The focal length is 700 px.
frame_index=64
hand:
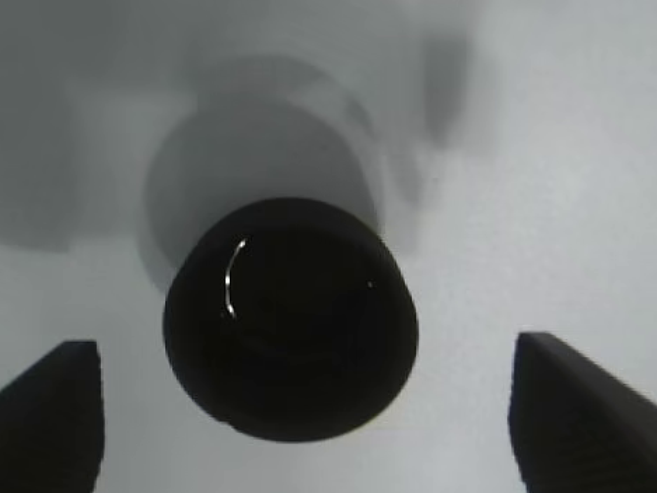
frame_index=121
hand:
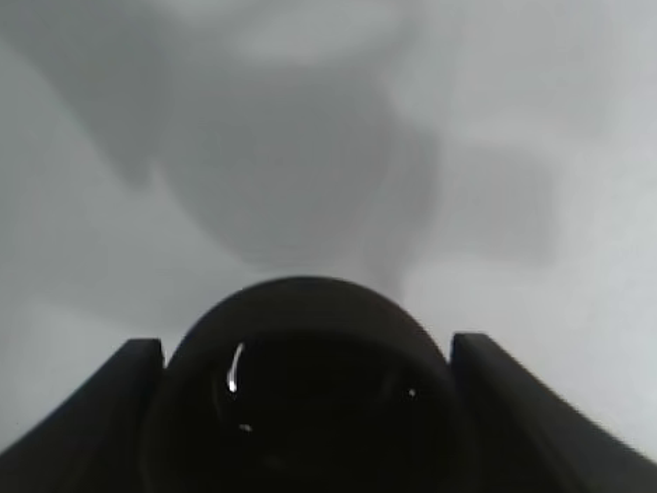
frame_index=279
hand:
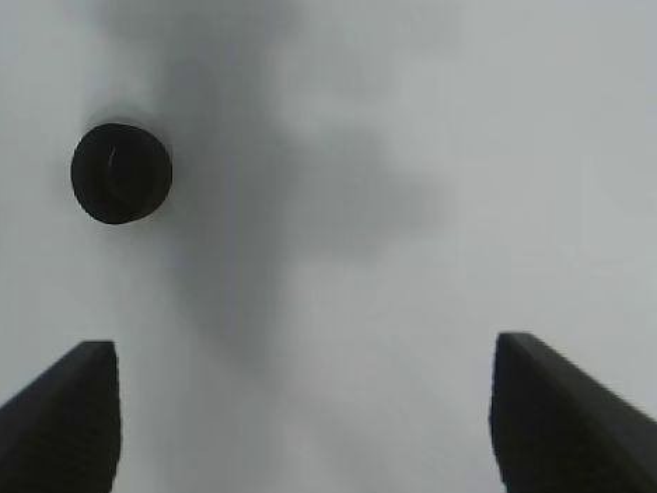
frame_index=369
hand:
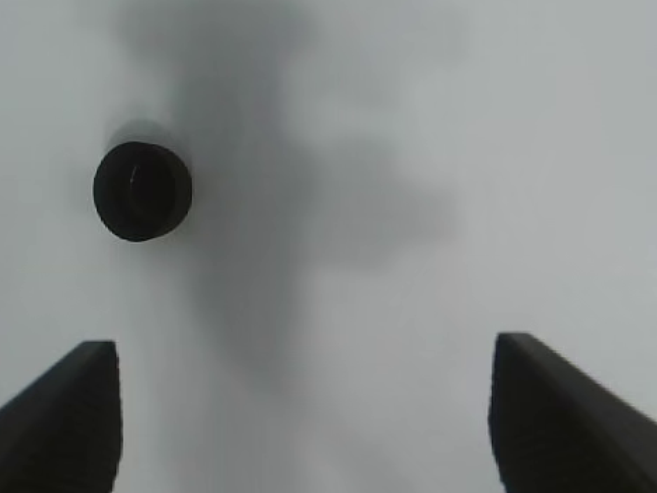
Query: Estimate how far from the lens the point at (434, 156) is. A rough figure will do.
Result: The point at (434, 156) sits about 31 cm away.
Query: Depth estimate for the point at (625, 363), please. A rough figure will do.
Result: Its depth is about 30 cm.
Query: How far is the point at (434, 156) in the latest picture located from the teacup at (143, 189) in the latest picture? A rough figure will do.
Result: roughly 13 cm
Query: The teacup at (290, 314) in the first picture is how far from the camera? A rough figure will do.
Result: Looks like 17 cm.
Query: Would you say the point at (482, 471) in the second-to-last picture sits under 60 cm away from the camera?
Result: Yes
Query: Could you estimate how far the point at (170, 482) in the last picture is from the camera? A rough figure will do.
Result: Roughly 37 cm from the viewpoint.
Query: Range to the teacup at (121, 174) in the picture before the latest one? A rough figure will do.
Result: Roughly 31 cm from the viewpoint.
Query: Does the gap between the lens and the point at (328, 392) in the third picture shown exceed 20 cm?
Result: Yes
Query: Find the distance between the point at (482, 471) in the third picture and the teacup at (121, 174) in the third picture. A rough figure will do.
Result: 21 cm or so.
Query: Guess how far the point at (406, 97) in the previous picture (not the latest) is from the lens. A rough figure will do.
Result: Roughly 31 cm from the viewpoint.
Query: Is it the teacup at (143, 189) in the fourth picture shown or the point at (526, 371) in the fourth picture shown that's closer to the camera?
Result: Going with the point at (526, 371) in the fourth picture shown.
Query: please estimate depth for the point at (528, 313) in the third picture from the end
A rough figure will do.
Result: Roughly 17 cm from the viewpoint.
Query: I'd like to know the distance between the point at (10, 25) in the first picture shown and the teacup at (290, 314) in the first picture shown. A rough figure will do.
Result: approx 9 cm
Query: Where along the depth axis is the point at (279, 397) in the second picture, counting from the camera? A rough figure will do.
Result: Around 14 cm.
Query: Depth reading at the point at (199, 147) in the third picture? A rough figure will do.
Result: About 33 cm from the camera.
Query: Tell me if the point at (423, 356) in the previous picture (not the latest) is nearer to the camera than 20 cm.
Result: No
